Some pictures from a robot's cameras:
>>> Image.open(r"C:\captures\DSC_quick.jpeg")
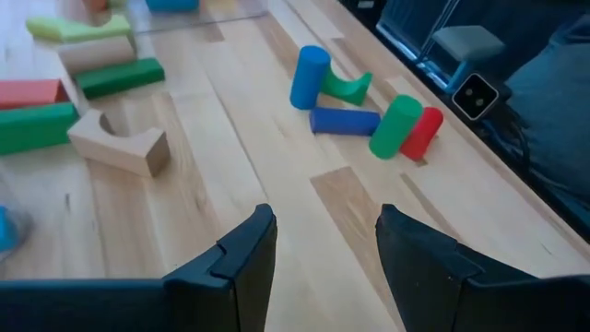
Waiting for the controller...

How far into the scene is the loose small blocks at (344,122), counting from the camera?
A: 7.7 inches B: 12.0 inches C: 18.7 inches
B: 12.0 inches
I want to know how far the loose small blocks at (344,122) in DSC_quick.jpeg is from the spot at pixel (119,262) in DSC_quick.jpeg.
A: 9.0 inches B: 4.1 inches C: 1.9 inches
A: 9.0 inches
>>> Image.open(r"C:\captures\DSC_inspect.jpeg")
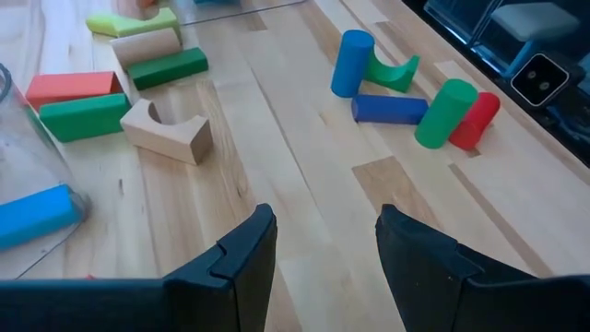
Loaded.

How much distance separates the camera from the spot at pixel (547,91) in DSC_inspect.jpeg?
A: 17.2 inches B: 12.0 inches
B: 12.0 inches
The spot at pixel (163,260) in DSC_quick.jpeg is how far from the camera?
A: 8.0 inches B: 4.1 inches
A: 8.0 inches
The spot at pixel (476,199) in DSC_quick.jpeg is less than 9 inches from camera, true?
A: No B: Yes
A: No
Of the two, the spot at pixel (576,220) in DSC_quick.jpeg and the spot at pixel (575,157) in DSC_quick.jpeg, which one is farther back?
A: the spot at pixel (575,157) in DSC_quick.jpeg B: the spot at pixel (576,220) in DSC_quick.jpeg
A: the spot at pixel (575,157) in DSC_quick.jpeg
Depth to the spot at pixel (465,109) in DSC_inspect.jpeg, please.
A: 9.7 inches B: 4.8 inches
A: 9.7 inches
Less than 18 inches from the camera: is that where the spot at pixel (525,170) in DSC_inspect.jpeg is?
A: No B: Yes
B: Yes
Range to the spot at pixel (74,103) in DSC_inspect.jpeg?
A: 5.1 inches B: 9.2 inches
B: 9.2 inches
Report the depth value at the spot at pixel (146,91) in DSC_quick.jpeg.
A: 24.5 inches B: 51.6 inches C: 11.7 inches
C: 11.7 inches
